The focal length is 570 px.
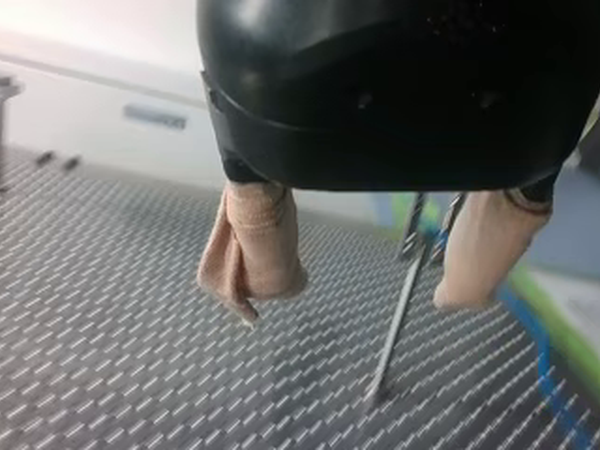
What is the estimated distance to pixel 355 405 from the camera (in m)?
0.37

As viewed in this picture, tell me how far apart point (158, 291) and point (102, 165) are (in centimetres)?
31.9

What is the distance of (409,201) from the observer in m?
0.82

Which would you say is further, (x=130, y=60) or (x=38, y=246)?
(x=130, y=60)

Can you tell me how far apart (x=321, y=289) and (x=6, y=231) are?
272 millimetres

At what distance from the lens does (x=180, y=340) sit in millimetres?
399

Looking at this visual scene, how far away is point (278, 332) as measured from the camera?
43.8cm

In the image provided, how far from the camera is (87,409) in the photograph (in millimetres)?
316

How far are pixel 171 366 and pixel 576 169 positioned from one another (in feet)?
3.77

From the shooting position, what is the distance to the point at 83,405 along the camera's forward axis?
1.042 feet

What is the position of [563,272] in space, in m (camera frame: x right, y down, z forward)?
(0.371, 0.067, 0.780)

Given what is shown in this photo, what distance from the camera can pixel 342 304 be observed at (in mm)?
509

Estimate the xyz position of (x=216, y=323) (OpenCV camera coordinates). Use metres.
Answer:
(-0.062, 0.074, 0.430)

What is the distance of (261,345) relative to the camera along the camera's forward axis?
41.5cm

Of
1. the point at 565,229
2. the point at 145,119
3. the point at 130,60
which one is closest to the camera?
the point at 565,229

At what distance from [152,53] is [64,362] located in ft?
3.47

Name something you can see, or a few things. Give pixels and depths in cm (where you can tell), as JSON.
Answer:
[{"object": "blue cable", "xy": [542, 366]}, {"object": "thin post", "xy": [398, 317], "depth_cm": 37.4}]

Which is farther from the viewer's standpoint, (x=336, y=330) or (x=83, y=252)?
(x=83, y=252)
